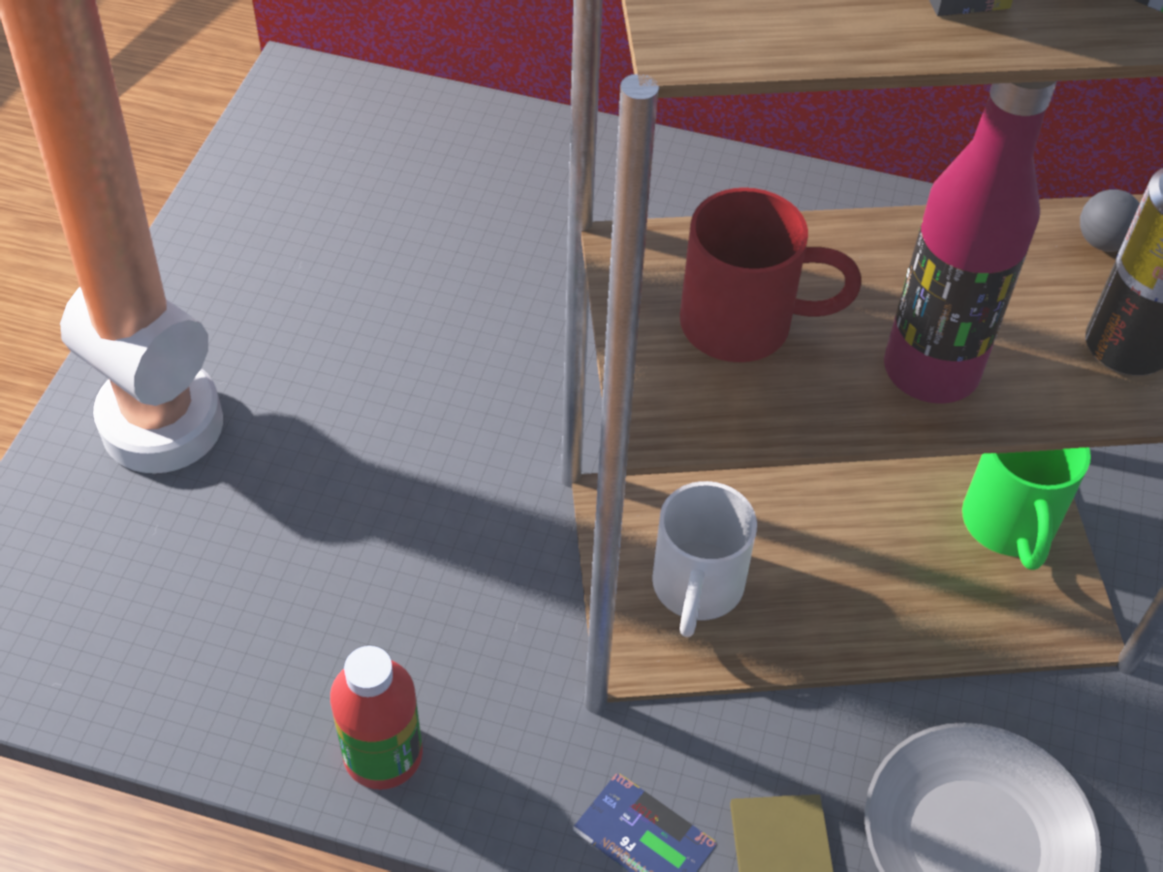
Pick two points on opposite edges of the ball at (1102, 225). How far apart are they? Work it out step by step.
True size ≈ 3.8 cm
Opposite edges: (1094, 246), (1118, 190)
Apparent size = √((1118 - 1094)² + (246 - 190)²) = 61 px
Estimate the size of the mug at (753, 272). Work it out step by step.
True size ≈ 9.4 cm
Opposite edges: (707, 198), (789, 330)
Apparent size = √((789 - 707)² + (330 - 198)²) = 155 px
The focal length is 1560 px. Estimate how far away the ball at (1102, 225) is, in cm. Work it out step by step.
Distance from the camera = focal length · true size / apparent size = 1560 · 3.8 / 61 = 97.2 cm
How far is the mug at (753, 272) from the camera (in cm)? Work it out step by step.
Distance from the camera = focal length · true size / apparent size = 1560 · 9.4 / 155 = 94.6 cm
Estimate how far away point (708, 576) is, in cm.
112.9
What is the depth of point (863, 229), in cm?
103.0
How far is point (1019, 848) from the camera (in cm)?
107.9
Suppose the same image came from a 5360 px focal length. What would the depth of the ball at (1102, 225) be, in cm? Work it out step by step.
Distance from the camera = focal length · true size / apparent size = 5360 · 3.8 / 61 = 333.9 cm
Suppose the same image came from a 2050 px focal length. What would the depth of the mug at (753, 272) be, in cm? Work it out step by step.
Distance from the camera = focal length · true size / apparent size = 2050 · 9.4 / 155 = 124.3 cm
